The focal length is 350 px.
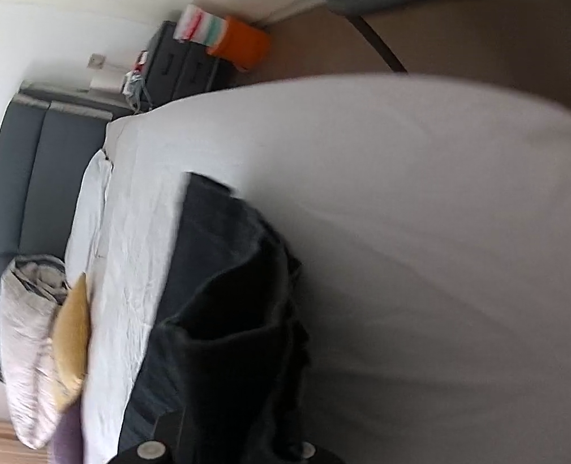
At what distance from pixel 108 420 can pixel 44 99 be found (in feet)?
6.164

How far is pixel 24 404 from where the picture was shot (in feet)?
4.248

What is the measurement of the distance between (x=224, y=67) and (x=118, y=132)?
0.658 m

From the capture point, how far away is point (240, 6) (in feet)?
4.674

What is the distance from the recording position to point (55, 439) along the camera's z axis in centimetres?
90.2

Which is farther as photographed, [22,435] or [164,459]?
[22,435]

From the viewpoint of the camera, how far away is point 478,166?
103 millimetres

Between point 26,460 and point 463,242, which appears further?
point 26,460

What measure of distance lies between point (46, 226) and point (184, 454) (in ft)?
6.809

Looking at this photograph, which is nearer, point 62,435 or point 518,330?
point 518,330

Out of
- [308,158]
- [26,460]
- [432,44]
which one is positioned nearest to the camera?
[308,158]

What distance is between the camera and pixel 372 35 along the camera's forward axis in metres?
0.610

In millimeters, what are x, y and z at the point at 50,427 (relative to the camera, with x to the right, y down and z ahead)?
(-1302, 1065, 1398)

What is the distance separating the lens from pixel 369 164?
0.143 m

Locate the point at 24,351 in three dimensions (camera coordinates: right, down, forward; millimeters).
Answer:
(-1256, 539, 1272)

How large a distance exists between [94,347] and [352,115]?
983mm

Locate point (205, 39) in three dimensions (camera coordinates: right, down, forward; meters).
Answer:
(-0.332, -0.951, 1.480)

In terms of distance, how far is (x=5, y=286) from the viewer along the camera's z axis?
1359 millimetres

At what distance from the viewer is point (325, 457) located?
0.236ft

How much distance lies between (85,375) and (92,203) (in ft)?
2.703

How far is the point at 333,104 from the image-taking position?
0.557ft

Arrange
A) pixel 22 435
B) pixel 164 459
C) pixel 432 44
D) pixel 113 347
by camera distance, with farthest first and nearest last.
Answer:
pixel 22 435 → pixel 432 44 → pixel 113 347 → pixel 164 459

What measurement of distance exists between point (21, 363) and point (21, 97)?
150.9cm
